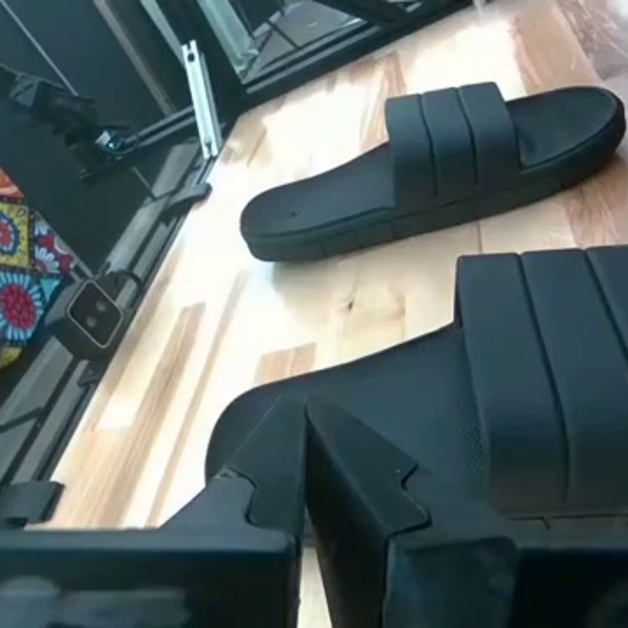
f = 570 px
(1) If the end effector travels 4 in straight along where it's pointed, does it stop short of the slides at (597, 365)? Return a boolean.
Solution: False
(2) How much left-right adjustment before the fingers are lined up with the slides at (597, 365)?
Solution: 9.4 cm to the right
